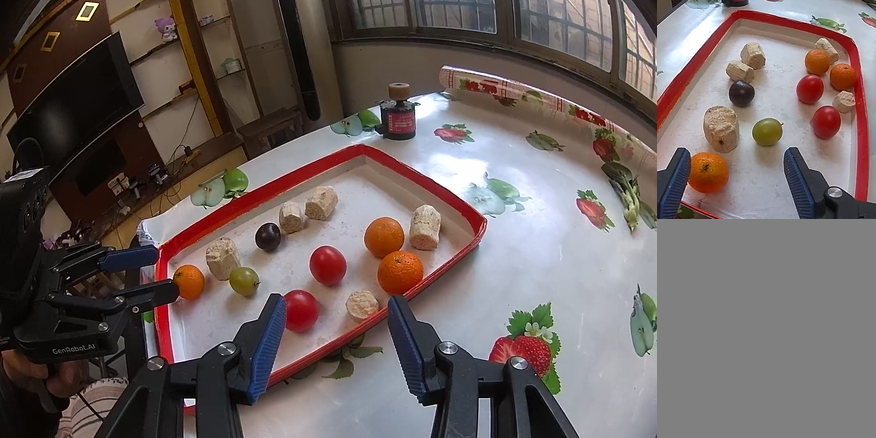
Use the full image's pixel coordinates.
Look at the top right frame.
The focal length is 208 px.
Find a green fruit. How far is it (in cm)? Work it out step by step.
Location: (767, 131)
Edges: (752, 132), (782, 132)
Apparent span = 782 - 752 = 30 px
Actual span ≈ 2.8 cm
Depth = focal length * actual span / apparent span = 208 * 2.8 / 30 = 19.4 cm
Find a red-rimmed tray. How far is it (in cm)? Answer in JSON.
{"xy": [860, 93], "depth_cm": 21.7}
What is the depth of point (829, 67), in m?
0.254
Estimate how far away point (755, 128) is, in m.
0.188
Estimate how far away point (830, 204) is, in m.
0.070
